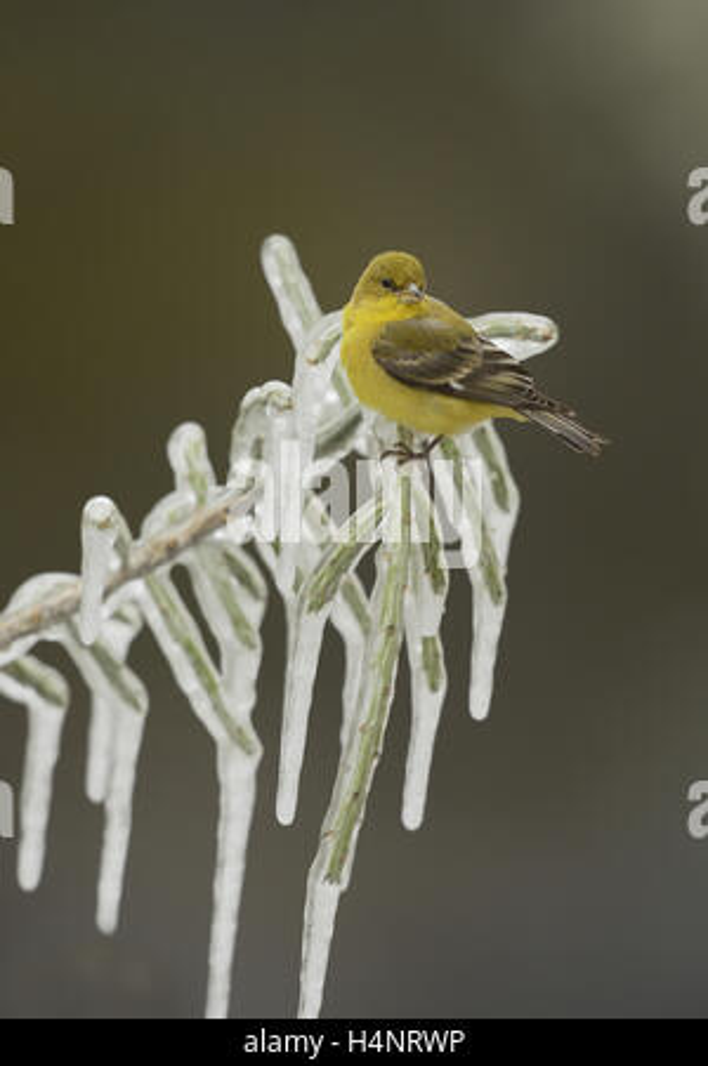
dist the spot at (468, 345) to the ice-covered twig at (357, 741)? (in inches) Answer: 5.4 inches.
Work out how far the ice-covered twig at (357, 741) is from the camera's viewpoint. (in inches) Answer: 22.9 inches.
i need the depth for the bird at (437, 364)
(in inches) Answer: 25.0 inches.
What's the distance to the spot at (400, 538) from the camera position? (in inches) Answer: 23.5 inches.
